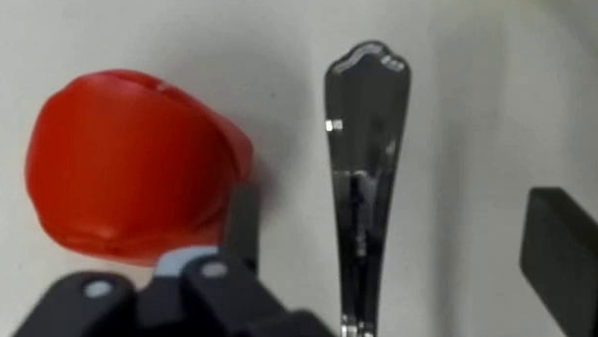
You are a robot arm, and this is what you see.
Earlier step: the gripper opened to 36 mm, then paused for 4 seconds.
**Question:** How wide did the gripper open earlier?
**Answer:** The gripper opened to 36 mm.

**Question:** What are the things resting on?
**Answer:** They are resting on a plain, pale surface.

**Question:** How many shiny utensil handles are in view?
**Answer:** Just one

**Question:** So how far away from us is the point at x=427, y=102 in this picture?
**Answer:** 8.4 inches

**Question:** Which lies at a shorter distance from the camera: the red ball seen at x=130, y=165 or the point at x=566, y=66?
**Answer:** the red ball seen at x=130, y=165

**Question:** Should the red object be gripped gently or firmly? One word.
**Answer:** Gently

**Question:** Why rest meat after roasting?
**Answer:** To help keep it juicy

